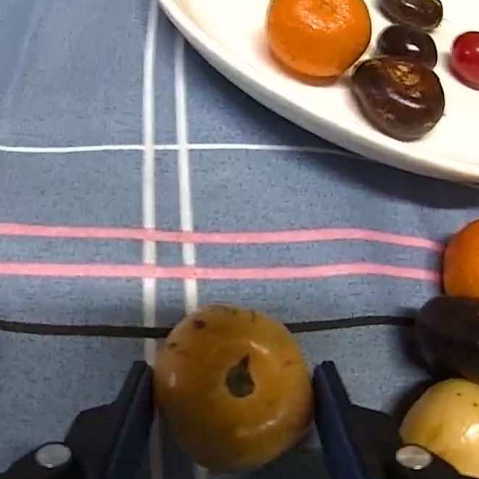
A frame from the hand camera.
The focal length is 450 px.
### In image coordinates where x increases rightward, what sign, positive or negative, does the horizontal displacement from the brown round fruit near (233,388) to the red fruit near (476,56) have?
positive

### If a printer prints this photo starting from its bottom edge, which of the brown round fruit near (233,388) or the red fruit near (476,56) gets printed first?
the brown round fruit

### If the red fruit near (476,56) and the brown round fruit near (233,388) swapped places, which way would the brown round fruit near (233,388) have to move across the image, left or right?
right

